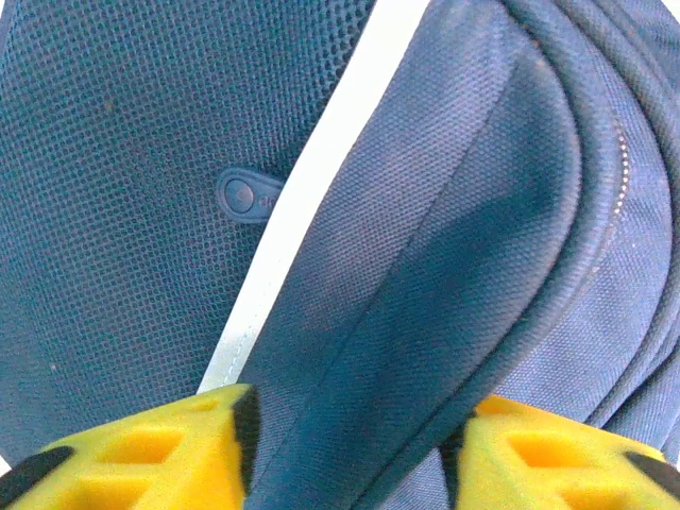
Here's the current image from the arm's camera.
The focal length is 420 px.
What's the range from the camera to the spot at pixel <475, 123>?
81 millimeters.

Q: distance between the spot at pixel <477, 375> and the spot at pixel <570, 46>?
61 millimeters.

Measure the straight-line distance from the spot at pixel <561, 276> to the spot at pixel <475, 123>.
33 millimeters.

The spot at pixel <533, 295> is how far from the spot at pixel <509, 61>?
44 millimeters.

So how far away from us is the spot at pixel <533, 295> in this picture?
70 millimeters.

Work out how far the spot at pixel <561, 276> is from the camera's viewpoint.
70 millimeters.

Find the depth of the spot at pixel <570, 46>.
74 millimeters.

